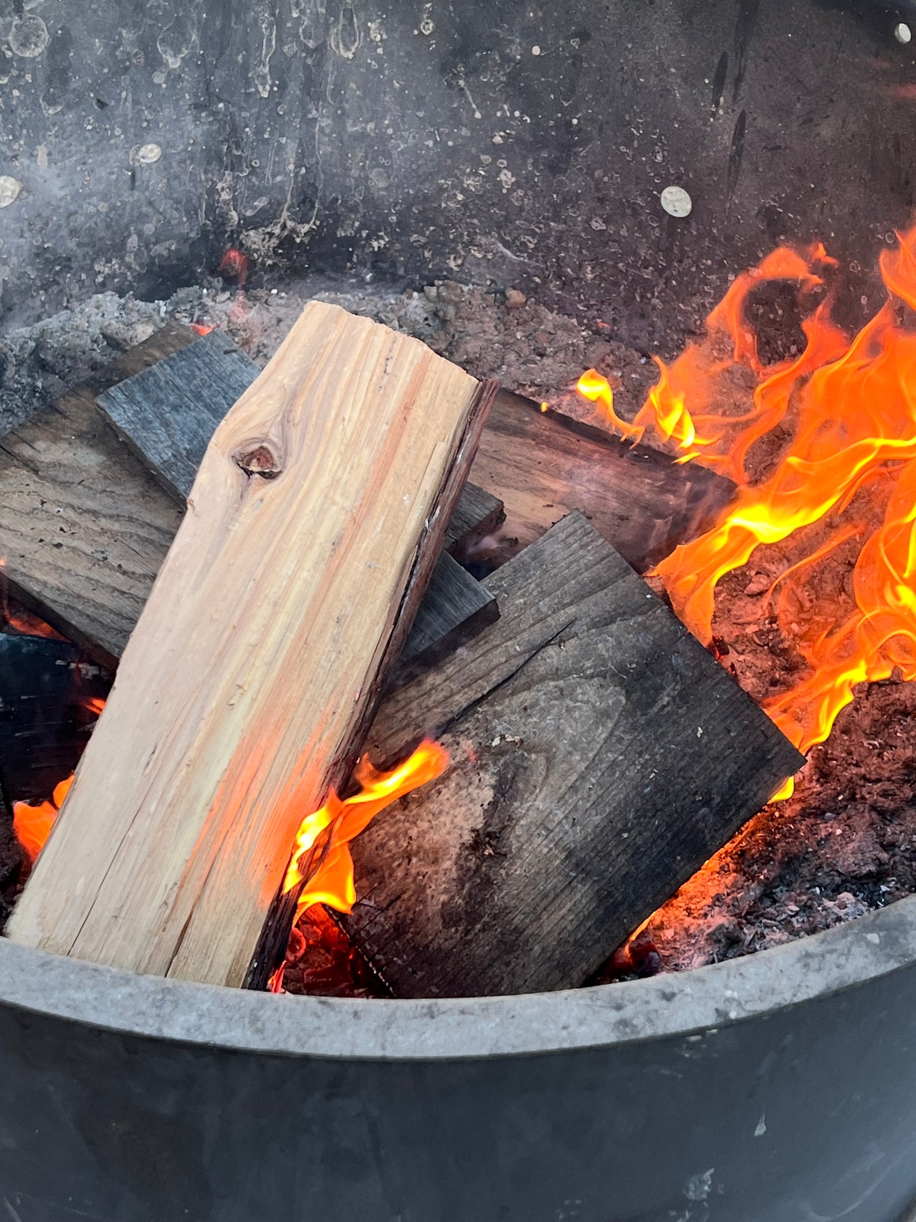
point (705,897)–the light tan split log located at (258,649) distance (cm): 33.1
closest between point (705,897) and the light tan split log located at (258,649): light tan split log located at (258,649)
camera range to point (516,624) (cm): 88.8
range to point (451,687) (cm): 86.4
